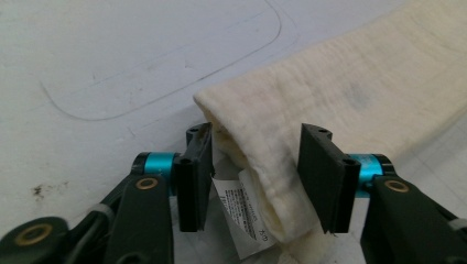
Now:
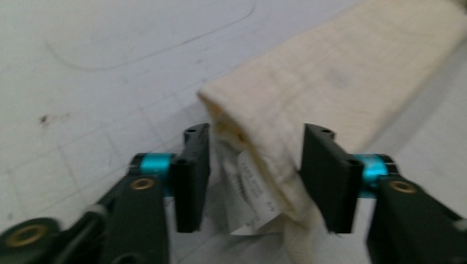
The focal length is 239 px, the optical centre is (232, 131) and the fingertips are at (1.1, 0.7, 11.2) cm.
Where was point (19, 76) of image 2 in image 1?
[9, 132]
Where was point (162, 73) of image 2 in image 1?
[174, 122]
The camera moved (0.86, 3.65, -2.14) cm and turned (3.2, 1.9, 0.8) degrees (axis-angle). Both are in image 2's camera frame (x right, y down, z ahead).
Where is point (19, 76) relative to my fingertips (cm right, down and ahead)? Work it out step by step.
Match in image 1: (9, 132)
Lens distortion: small
With the camera's turn undone = (9, 132) rotated by (-3.2, -1.9, -0.8) degrees = (-7, 149)
Shift in y = 149 - 76 = 73 px
Pixels from centre = 149 - 131 = 18 px
Depth = (focal length × move down - pixels from centre × move ahead) / shift = (239 × 3.65 - 18 × (-2.14)) / 73 = (872.35 - (-38.52)) / 73 = 910.87 / 73 = 12.5 cm
Right of the camera ≈ -11.3 cm
Down from the camera ≈ -2.9 cm
Offset = (right, down, depth) - fingertips = (-11.3, -2.9, 12.5) - (1.1, 0.7, 11.2) = (-12.4, -3.6, 1.3) cm
Between the fingers? no
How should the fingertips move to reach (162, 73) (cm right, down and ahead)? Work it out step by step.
Match in image 1: (174, 122)
Lens distortion: small
With the camera's turn undone = (174, 122) rotated by (-3.2, -1.9, -0.8) degrees = (166, 136)
Shift in y = 136 - 73 = 63 px
Pixels from centre = 136 - 131 = 5 px
Depth = (focal length × move down - pixels from centre × move ahead) / shift = (239 × 3.65 - 5 × (-2.14)) / 63 = (872.35 - (-10.7)) / 63 = 883.05 / 63 = 14.0 cm
Right of the camera = (x - centre x) × depth / focal length = (162 - 232) × 14.0 / 239 = -4.1 cm
Down from the camera = (y - centre y) × depth / focal length = (73 - 131) × 14.0 / 239 = -3.4 cm
Offset = (right, down, depth) - fingertips = (-4.1, -3.4, 14.0) - (1.1, 0.7, 11.2) = (-5.2, -4.1, 2.8) cm
Between the fingers? no
